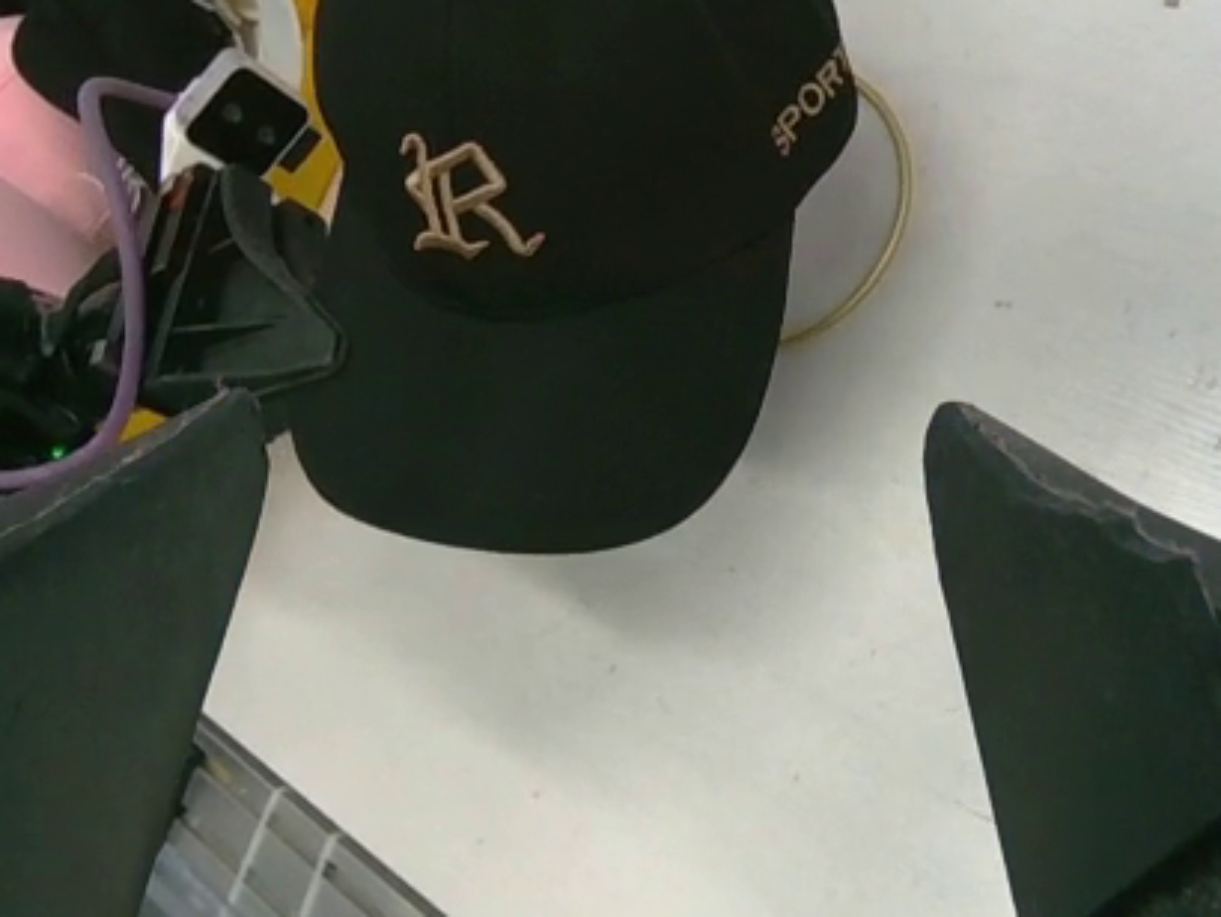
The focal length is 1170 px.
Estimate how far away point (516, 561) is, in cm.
56.2
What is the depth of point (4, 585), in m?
0.090
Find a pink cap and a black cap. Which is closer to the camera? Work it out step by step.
Pink cap: at (1, 197), depth ≈ 60.0 cm
Black cap: at (585, 78), depth ≈ 33.7 cm
Comparison: 33.7 < 60.0
Answer: black cap
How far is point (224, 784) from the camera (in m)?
0.617
